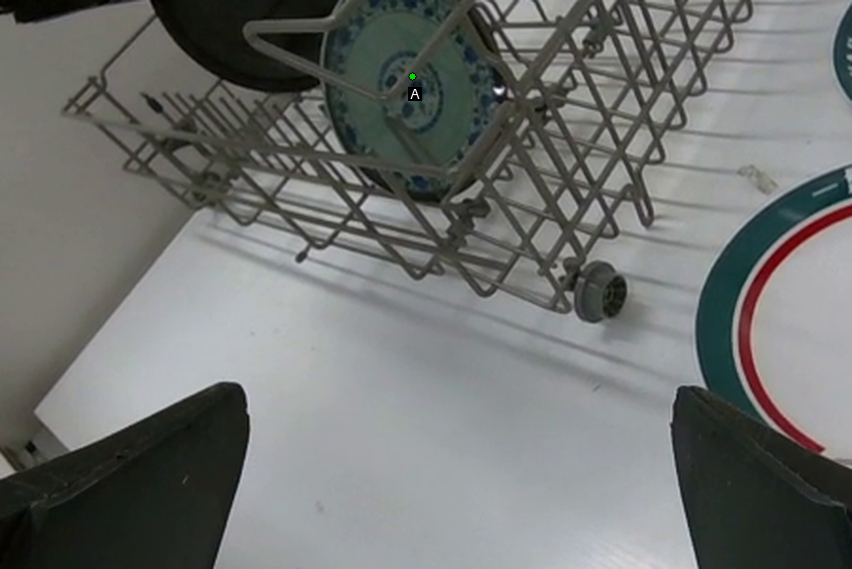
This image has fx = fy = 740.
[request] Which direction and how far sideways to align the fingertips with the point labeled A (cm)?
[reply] left: 2.4
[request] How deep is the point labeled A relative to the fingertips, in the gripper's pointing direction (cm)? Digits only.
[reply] 17.7
